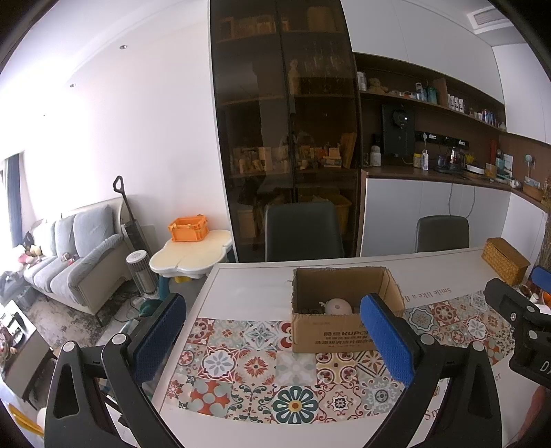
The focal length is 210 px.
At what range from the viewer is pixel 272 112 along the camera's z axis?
108.5 centimetres

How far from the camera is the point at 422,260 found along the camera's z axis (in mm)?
708

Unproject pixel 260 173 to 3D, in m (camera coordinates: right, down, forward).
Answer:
(-0.082, -0.378, 1.279)

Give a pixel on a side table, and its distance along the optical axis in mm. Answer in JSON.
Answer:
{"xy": [191, 253], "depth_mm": 1439}

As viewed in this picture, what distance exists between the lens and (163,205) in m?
1.735

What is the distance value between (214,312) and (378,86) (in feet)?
5.366

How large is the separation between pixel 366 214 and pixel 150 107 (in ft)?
6.213

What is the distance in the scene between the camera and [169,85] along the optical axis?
4.196ft

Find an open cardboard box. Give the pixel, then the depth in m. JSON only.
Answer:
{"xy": [331, 331], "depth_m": 0.386}

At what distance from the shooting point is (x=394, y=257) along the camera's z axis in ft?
2.465

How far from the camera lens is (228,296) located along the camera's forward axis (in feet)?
2.150

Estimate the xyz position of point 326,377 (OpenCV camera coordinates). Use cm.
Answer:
(11.6, 31.2, 37.5)

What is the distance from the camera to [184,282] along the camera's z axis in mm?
1458

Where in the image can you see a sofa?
(76,255)

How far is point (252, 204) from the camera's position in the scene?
140.6 cm

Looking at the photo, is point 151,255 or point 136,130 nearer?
point 136,130

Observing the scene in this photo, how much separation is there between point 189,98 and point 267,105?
76.6 cm

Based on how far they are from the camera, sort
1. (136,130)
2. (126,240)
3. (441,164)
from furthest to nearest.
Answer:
(126,240), (136,130), (441,164)

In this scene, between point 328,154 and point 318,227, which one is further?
point 328,154

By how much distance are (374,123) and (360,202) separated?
651 mm
